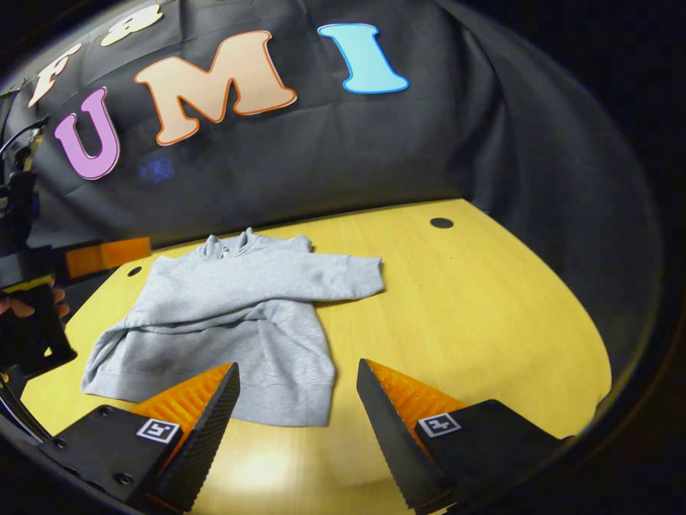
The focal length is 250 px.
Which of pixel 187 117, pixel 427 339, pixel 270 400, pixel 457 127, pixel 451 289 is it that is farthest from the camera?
pixel 457 127

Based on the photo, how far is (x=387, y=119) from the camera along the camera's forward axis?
1.689 ft

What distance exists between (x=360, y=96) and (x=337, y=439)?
712mm

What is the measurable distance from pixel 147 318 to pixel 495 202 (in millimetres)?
972

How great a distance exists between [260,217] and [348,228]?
0.771ft

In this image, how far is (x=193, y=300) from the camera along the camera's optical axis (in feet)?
1.102

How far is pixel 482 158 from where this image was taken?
1.977ft

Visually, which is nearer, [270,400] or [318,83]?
[270,400]

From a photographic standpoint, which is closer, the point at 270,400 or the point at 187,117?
the point at 270,400

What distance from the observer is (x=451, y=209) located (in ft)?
1.938

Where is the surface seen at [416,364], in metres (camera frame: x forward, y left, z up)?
(0.248, -0.090, -0.135)

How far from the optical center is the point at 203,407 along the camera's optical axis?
0.078 m

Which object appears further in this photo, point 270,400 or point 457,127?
point 457,127

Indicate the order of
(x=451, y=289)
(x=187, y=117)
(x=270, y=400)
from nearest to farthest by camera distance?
(x=270, y=400)
(x=451, y=289)
(x=187, y=117)

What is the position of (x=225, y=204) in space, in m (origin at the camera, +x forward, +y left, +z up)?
(0.567, 0.299, 0.161)

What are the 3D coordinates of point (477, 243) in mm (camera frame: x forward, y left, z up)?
(448, -279, 35)

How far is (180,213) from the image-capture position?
55.3cm

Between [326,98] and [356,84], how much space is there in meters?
0.092

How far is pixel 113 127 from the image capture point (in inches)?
13.11

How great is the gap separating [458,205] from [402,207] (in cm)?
16.4

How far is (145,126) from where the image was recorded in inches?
14.97

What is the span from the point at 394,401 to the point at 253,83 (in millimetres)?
669

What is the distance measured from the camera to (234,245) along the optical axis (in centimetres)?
56.4
